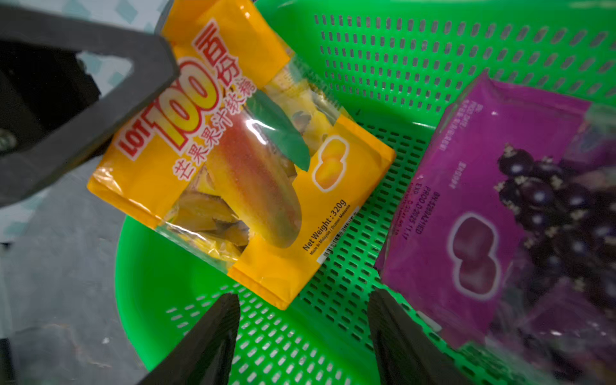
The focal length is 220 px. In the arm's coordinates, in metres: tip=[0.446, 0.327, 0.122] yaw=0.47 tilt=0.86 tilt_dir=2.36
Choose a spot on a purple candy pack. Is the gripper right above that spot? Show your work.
Purple candy pack: at (505, 214)
Where the gripper would land: (346, 289)
Gap right in the image ≈ 0.098 m
Gap up in the image ≈ 0.042 m
Image right, in the arm's axes = (cos(yaw), sin(yaw)) = (cos(0.47), sin(0.47)) = (0.892, 0.453)
Image up, in the arm's axes = (-sin(yaw), cos(yaw)) = (-0.453, 0.892)
Move = gap right × image right + gap up × image up = 0.098 × (0.892, 0.453) + 0.042 × (-0.453, 0.892) = (0.068, 0.082) m
Target = tip + move = (0.446, 0.327) + (0.068, 0.082) = (0.514, 0.409) m
Distance to move = √(0.068² + 0.082²) = 0.107 m
Lined up (within 0.02 m)? 0.107 ≥ 0.02, so no
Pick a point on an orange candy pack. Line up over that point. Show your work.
Orange candy pack: at (242, 166)
Where the gripper would land: (346, 289)
Gap right in the image ≈ -0.038 m
Gap up in the image ≈ 0.070 m
Image right, in the arm's axes = (cos(yaw), sin(yaw)) = (cos(0.47), sin(0.47)) = (0.892, 0.453)
Image up, in the arm's axes = (-sin(yaw), cos(yaw)) = (-0.453, 0.892)
Move = gap right × image right + gap up × image up = -0.038 × (0.892, 0.453) + 0.070 × (-0.453, 0.892) = (-0.066, 0.045) m
Target = tip + move = (0.446, 0.327) + (-0.066, 0.045) = (0.380, 0.372) m
Distance to move = √((-0.066)² + 0.045²) = 0.080 m
Lined up to begin with (within 0.02 m)? 0.080 ≥ 0.02, so no
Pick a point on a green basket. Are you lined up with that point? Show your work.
Green basket: at (396, 55)
Where the gripper would land: (346, 289)
Gap right in the image ≈ 0.060 m
Gap up in the image ≈ 0.159 m
Image right, in the arm's axes = (cos(yaw), sin(yaw)) = (cos(0.47), sin(0.47)) = (0.892, 0.453)
Image up, in the arm's axes = (-sin(yaw), cos(yaw)) = (-0.453, 0.892)
Move = gap right × image right + gap up × image up = 0.060 × (0.892, 0.453) + 0.159 × (-0.453, 0.892) = (-0.019, 0.169) m
Target = tip + move = (0.446, 0.327) + (-0.019, 0.169) = (0.427, 0.496) m
Distance to move = √((-0.019)² + 0.169²) = 0.170 m
Lined up (within 0.02 m)? 0.170 ≥ 0.02, so no
